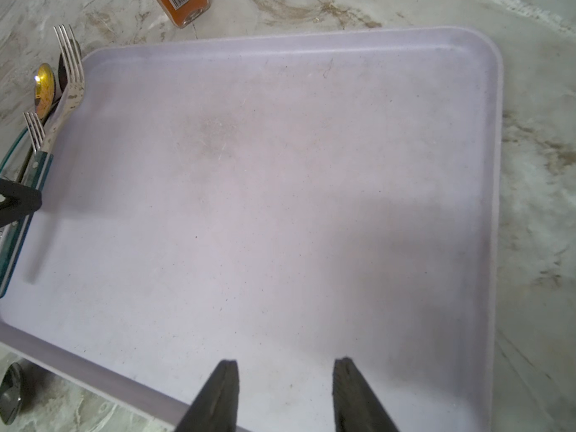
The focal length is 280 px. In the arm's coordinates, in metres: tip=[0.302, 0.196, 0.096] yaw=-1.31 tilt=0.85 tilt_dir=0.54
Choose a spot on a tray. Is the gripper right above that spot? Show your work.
Tray: at (265, 220)
Where the gripper would land: (327, 352)
Offset right in the image ≈ -0.040 m
Offset up in the image ≈ 0.078 m
Image right, in the arm's axes = (cos(yaw), sin(yaw)) = (cos(-1.31), sin(-1.31)) = (0.258, -0.966)
Image up, in the arm's axes = (-sin(yaw), cos(yaw)) = (0.966, 0.258)
Move = offset right · image right + offset up · image up = -0.040 · (0.258, -0.966) + 0.078 · (0.966, 0.258) = (0.065, 0.059) m
New position = tip + move = (0.302, 0.196) + (0.065, 0.059) = (0.367, 0.255) m
Length of the move = √(0.065² + 0.059²) = 0.088 m
Lined up (within 0.02 m)? 0.088 ≥ 0.02, so no
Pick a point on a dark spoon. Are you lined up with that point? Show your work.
Dark spoon: at (6, 400)
Where the gripper would land: (327, 352)
Offset right in the image ≈ -0.237 m
Offset up in the image ≈ -0.038 m
Image right, in the arm's axes = (cos(yaw), sin(yaw)) = (cos(-1.31), sin(-1.31)) = (0.258, -0.966)
Image up, in the arm's axes = (-sin(yaw), cos(yaw)) = (0.966, 0.258)
Move = offset right · image right + offset up · image up = -0.237 · (0.258, -0.966) + (-0.038) · (0.966, 0.258) = (-0.098, 0.219) m
New position = tip + move = (0.302, 0.196) + (-0.098, 0.219) = (0.204, 0.415) m
Length of the move = √((-0.098)² + 0.219²) = 0.240 m
Lined up (within 0.02 m)? 0.240 ≥ 0.02, so no
